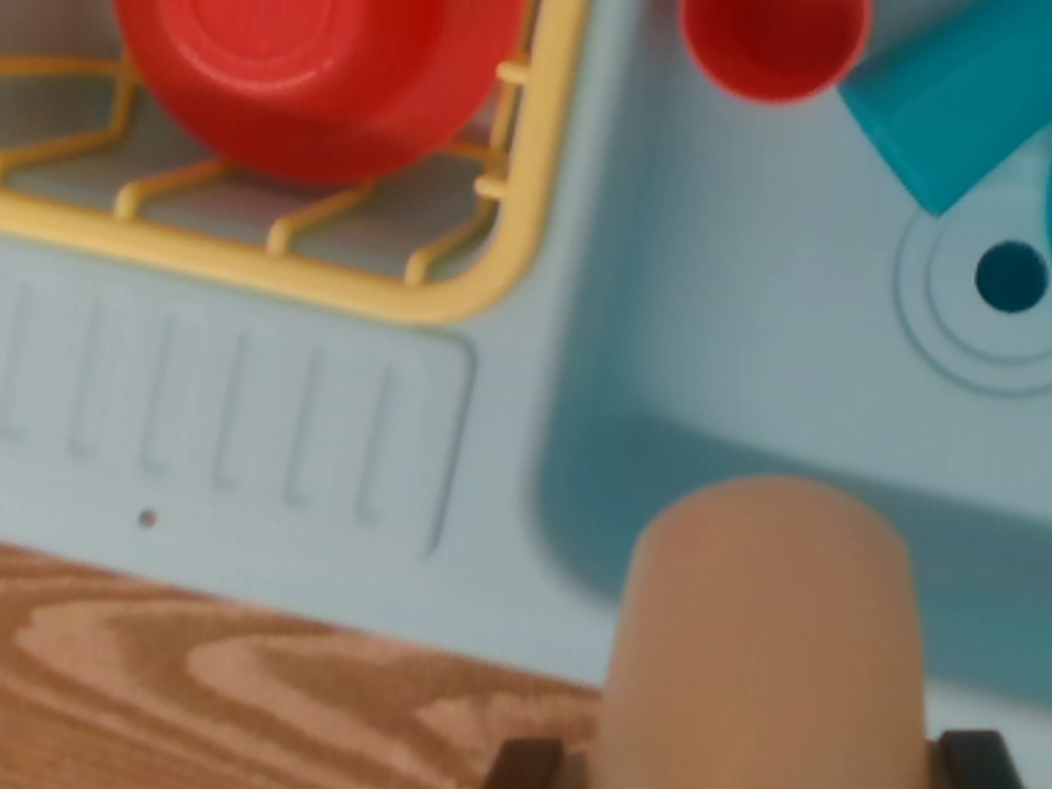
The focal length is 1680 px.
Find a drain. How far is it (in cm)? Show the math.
Position in the image: (984, 311)
Endpoints: (908, 328), (1047, 278)
Size in pixels = sqrt((1047 - 908)**2 + (328 - 278)**2) = 148 px
True size ~ 3.7 cm
Distance from the camera = focal length * true size / size in pixels = 1680 * 3.7 / 148 = 42.0 cm
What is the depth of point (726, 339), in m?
0.426
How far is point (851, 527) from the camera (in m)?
0.169
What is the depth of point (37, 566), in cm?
49.5
